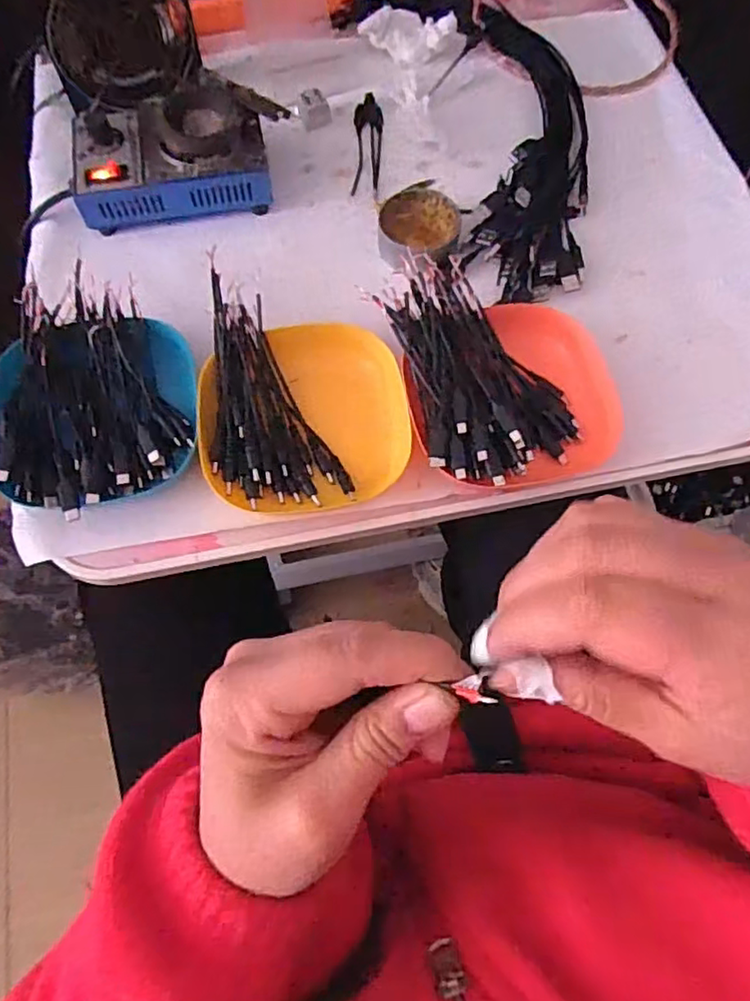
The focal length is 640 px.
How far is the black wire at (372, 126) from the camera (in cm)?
56.6
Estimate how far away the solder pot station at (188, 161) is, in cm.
51.5
